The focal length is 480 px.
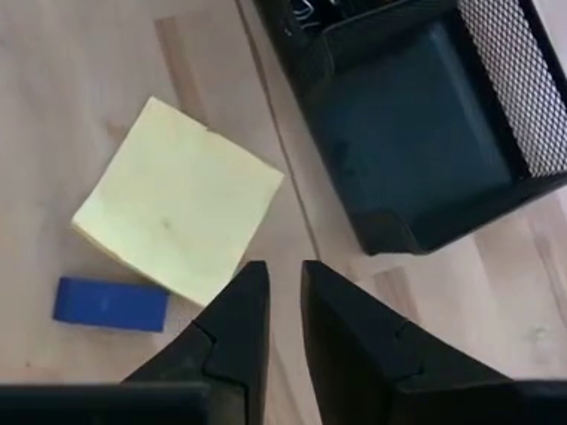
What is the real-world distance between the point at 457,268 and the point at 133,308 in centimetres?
16.8

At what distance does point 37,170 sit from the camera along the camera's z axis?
21.6cm

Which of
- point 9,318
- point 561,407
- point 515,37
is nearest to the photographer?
point 561,407

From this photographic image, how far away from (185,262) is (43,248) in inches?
2.55

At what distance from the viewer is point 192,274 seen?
0.224m

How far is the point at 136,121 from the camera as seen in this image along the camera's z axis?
22.8 cm

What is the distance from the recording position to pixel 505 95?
0.261 metres

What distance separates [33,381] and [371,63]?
227 millimetres

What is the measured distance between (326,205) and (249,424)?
0.631ft

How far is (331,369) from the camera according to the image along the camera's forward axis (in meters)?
0.084

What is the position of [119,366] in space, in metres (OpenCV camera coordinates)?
(-0.076, 0.071, 0.219)

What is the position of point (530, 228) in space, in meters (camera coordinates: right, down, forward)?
(0.136, 0.008, 0.278)

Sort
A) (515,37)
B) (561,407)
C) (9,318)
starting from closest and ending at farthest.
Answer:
(561,407)
(9,318)
(515,37)

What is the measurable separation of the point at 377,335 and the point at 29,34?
224 mm

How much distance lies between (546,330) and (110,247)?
0.234 meters

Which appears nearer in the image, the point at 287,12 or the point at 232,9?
the point at 287,12

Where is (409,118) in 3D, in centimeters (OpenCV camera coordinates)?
(6.7, -5.0, 26.2)

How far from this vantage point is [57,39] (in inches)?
8.74

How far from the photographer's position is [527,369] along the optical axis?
27.1cm

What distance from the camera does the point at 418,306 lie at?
0.847 ft

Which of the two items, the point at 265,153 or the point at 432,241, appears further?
the point at 265,153

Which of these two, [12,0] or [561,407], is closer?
[561,407]

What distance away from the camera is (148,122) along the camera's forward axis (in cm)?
22.9
